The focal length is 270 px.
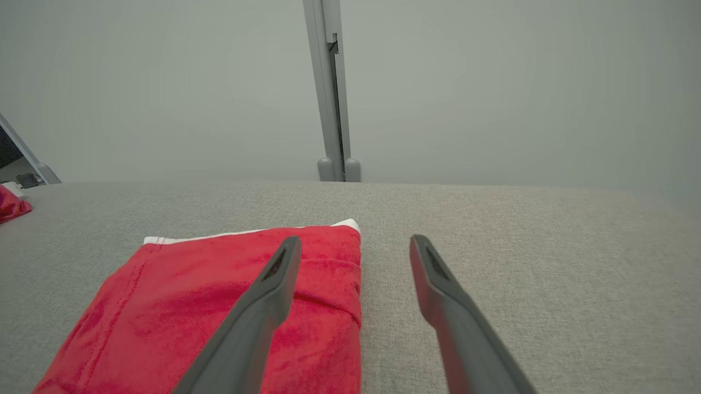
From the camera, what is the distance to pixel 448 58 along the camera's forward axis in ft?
1.655

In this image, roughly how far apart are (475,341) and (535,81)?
62.2cm

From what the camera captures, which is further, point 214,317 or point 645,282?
point 645,282

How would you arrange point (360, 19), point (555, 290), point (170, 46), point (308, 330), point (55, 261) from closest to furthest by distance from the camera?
point (308, 330) < point (555, 290) < point (55, 261) < point (360, 19) < point (170, 46)

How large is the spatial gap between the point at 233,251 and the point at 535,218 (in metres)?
0.289

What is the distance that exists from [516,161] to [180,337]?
27.17 inches

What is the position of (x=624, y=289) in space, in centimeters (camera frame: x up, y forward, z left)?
(-5.6, 20.5, -21.8)

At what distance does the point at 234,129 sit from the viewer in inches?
26.09

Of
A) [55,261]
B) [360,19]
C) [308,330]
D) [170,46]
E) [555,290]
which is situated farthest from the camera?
[170,46]

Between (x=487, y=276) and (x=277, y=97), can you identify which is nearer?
(x=487, y=276)

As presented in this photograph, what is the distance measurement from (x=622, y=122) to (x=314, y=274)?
722 mm

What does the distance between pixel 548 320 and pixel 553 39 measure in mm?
528

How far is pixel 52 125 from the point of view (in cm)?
72.6

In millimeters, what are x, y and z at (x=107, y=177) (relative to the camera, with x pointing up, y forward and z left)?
(133, 828, 765)

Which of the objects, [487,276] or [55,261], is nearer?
[487,276]

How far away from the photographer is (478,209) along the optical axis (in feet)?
0.965

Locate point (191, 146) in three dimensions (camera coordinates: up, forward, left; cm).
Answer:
(19.4, 71.2, 42.3)

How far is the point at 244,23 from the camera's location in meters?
0.519

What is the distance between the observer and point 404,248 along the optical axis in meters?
0.248

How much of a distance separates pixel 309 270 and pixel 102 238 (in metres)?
0.273

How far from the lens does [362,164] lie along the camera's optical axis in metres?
0.673

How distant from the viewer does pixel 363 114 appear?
0.595 m

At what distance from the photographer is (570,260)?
23.1 cm
